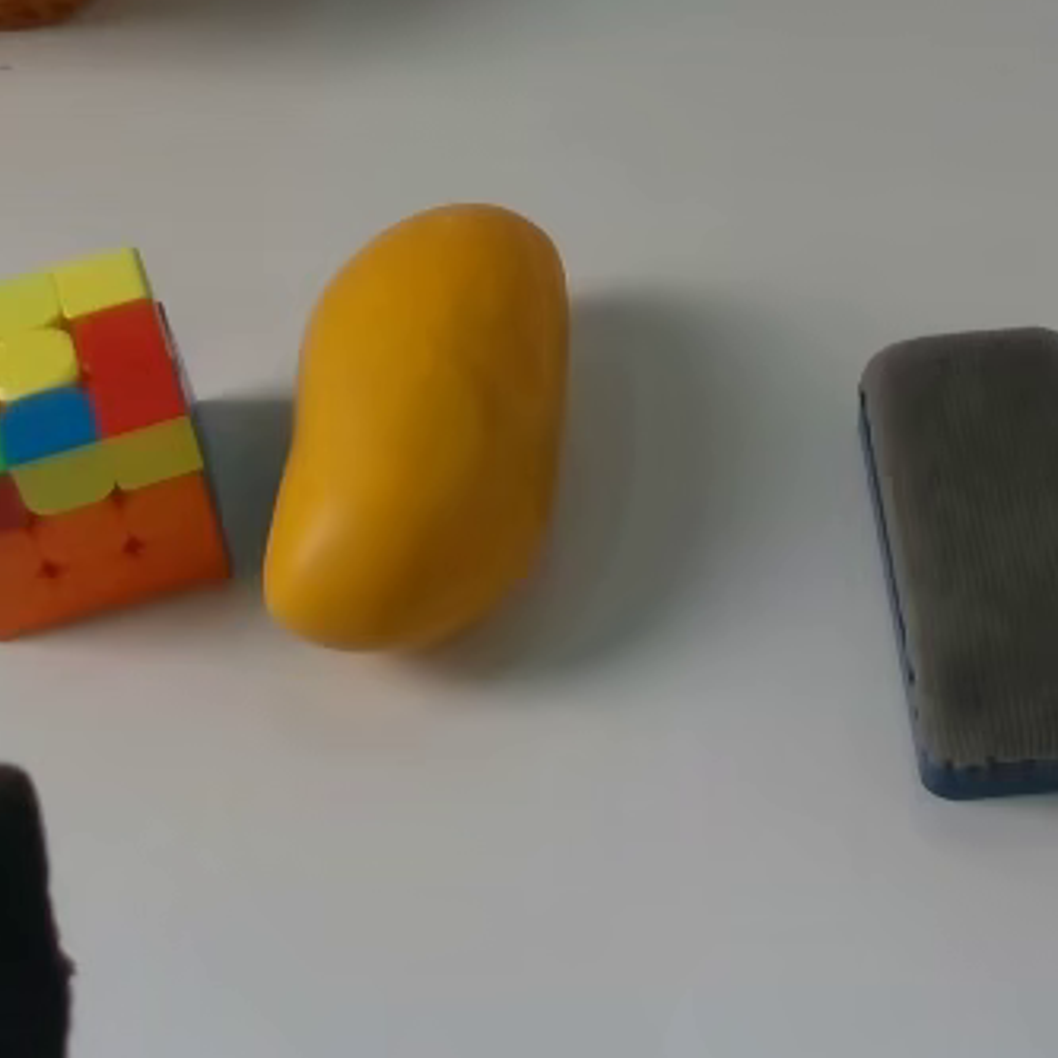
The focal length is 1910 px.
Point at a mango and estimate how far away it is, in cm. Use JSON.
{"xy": [424, 465], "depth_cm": 39.7}
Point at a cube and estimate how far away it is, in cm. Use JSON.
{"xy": [65, 490], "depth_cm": 40.1}
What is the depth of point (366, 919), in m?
0.391
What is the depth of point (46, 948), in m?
0.119
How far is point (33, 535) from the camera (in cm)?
40.8
